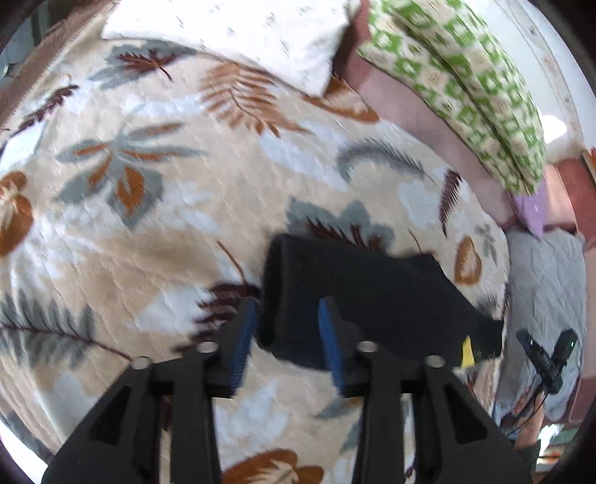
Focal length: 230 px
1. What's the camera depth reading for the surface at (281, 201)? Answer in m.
about 0.232 m
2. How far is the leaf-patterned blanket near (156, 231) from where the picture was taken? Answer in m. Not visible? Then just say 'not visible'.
about 0.171 m
